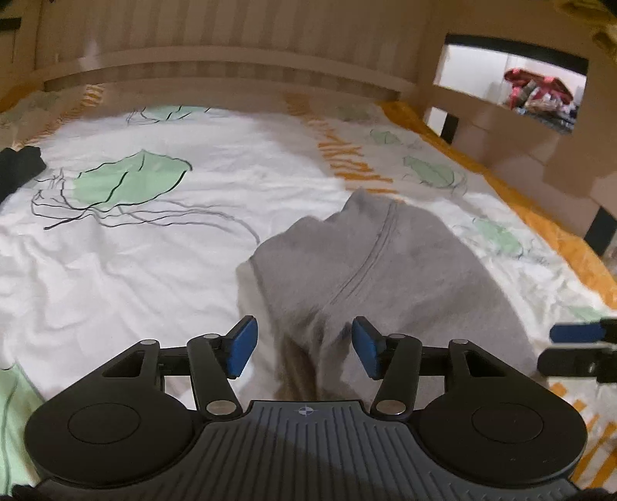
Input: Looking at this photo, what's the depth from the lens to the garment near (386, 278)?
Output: 7.8 in
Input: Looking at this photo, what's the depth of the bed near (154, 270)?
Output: 9.4 in
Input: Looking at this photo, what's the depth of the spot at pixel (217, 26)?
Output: 31.8 in
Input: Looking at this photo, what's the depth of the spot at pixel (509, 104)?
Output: 39.9 in
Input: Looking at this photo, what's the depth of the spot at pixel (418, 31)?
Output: 36.2 in
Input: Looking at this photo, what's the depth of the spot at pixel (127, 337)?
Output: 7.0 in
